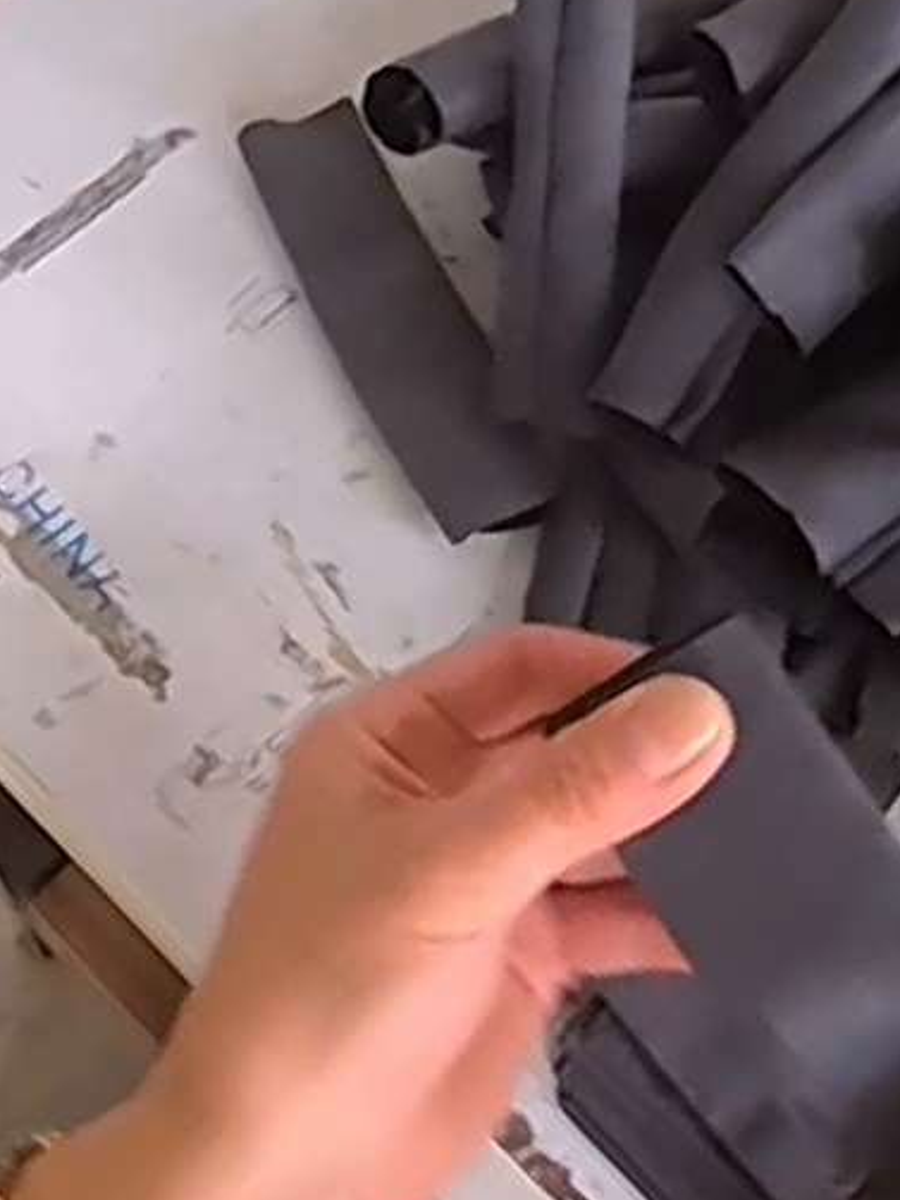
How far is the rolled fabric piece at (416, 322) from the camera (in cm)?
46.5
